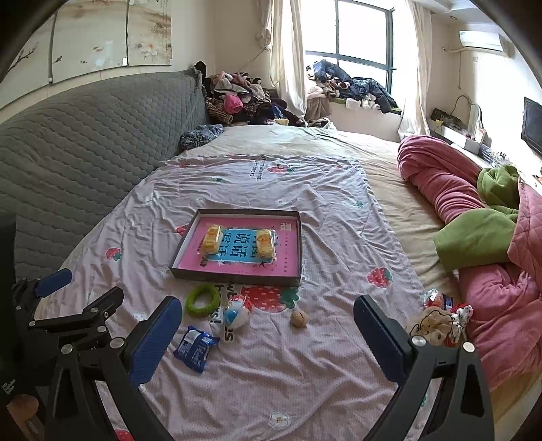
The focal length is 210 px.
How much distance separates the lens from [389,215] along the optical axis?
0.611m

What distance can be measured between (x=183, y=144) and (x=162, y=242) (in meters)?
0.931

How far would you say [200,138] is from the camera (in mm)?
1181

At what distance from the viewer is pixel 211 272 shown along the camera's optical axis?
0.430 m

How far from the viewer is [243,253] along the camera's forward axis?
1.651 feet

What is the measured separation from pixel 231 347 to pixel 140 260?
34.7 cm

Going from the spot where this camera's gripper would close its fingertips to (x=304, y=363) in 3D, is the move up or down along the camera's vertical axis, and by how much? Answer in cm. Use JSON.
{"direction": "down", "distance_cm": 17.3}

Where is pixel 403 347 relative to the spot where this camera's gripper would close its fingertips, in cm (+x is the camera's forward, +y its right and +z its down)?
(-6.7, 5.3, 0.8)

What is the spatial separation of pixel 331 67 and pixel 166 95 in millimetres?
2415

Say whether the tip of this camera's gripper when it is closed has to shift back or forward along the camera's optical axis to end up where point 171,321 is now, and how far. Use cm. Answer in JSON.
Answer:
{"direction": "back", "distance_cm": 3.2}

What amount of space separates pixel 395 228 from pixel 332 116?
93.35 inches

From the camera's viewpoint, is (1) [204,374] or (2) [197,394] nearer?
(2) [197,394]

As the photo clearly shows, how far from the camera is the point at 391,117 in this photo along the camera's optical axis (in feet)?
7.026

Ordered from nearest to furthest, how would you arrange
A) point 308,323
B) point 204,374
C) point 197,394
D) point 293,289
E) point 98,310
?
point 98,310 → point 197,394 → point 204,374 → point 308,323 → point 293,289

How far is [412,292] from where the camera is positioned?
0.386m

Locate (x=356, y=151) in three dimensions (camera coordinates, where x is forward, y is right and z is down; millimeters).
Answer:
(1077, 514, -503)

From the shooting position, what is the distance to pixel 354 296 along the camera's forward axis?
1.305 feet

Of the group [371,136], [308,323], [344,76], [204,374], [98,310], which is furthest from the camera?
[344,76]

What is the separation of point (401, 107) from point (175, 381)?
3.492m

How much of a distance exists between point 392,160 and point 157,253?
1237mm

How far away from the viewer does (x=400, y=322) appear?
0.339m

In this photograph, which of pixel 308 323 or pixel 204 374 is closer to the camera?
pixel 204 374

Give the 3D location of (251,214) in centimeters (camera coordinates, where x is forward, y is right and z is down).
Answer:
(59.3, -5.0, -6.6)

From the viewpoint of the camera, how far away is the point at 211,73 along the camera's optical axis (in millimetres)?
1799

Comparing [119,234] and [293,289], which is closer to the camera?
[293,289]

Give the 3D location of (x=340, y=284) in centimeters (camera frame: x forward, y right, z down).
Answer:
(42.2, 15.3, 10.1)

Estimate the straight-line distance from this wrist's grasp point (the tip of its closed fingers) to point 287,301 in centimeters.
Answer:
29.4
